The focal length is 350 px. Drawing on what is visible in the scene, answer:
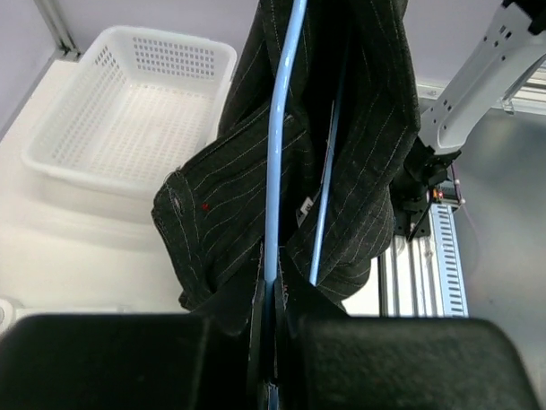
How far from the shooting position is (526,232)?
0.627m

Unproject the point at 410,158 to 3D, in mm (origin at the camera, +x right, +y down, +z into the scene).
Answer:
(215, -73, 544)

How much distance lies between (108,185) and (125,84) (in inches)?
12.77

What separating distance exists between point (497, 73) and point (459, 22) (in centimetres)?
37.6

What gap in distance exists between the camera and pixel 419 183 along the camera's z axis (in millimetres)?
579

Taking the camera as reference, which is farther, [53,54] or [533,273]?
[53,54]

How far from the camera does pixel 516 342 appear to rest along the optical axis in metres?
0.529

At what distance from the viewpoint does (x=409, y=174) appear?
0.585m

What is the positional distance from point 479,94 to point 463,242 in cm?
28.6

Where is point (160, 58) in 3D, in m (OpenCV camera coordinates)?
(-0.227, -0.296, 0.707)

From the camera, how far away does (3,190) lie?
60.2 cm

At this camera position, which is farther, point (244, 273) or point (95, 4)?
point (95, 4)

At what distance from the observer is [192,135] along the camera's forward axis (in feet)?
2.242

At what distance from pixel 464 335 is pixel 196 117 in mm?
720

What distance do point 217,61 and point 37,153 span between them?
1.177ft

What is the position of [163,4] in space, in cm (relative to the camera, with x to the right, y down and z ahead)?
(-22.7, -41.6, 72.3)

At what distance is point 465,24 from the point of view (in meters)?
0.689

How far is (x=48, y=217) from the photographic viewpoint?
581 mm

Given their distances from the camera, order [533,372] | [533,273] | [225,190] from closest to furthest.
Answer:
[225,190]
[533,372]
[533,273]

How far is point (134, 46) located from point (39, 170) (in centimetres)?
33.1

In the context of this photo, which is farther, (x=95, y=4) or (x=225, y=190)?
(x=95, y=4)

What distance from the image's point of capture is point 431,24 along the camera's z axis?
697 mm

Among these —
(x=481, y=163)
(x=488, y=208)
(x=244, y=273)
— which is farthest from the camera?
(x=481, y=163)
